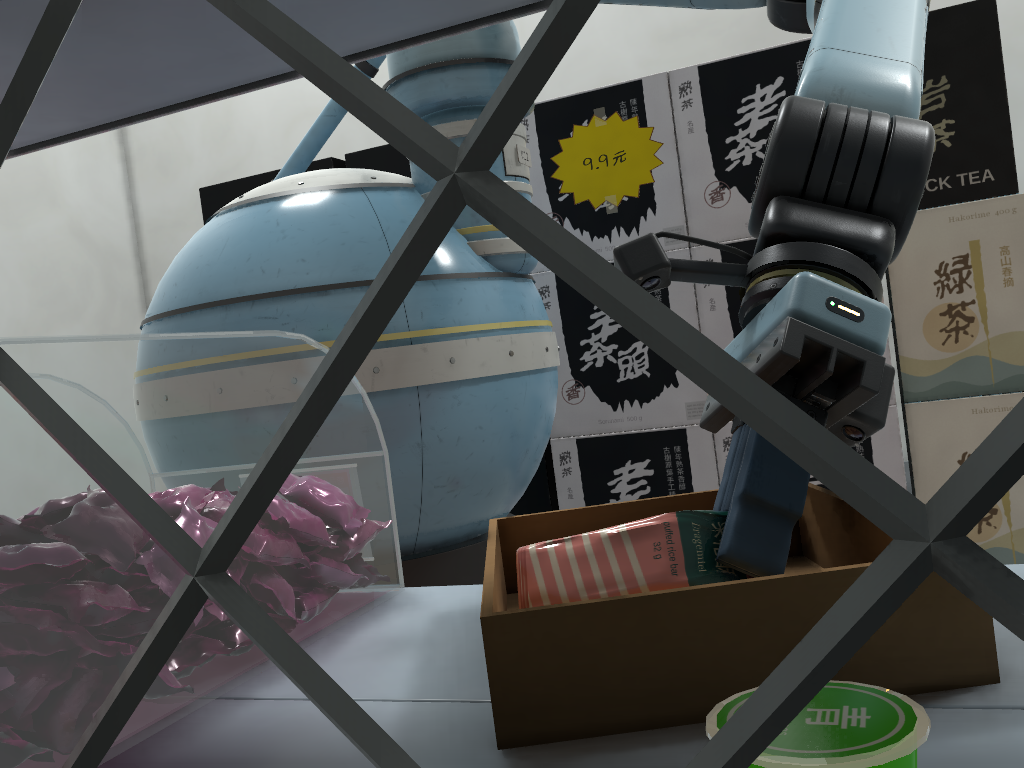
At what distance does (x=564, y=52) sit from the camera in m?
0.058

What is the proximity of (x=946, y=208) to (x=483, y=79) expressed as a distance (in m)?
0.712

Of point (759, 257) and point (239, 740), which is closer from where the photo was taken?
point (239, 740)

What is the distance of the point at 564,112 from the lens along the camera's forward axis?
1528mm

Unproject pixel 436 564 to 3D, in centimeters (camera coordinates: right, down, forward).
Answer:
(-8.6, 20.6, 108.0)

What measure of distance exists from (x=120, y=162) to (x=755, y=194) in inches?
134.17

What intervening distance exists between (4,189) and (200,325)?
2.406 m

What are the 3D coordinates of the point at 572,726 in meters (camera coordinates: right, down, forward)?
(0.020, 0.115, 0.317)

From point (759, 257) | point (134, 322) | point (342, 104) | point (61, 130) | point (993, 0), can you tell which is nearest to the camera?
point (342, 104)

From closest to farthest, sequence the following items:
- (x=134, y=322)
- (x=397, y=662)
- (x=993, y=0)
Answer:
(x=397, y=662)
(x=993, y=0)
(x=134, y=322)

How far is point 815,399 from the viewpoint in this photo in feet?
1.433

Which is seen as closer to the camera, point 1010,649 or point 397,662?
point 1010,649

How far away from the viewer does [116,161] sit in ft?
11.299

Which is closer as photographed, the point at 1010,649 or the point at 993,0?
the point at 1010,649

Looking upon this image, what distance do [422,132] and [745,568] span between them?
379mm

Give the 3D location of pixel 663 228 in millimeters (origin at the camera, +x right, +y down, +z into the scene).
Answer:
(237, -243, 1482)

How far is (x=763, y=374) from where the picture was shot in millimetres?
433

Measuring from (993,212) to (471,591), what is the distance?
1.107m

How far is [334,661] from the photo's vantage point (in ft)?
1.455

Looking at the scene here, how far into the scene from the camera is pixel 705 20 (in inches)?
106.20

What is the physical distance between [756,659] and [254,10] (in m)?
0.295

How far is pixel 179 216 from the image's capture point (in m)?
3.416

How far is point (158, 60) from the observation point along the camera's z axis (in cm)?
48.8
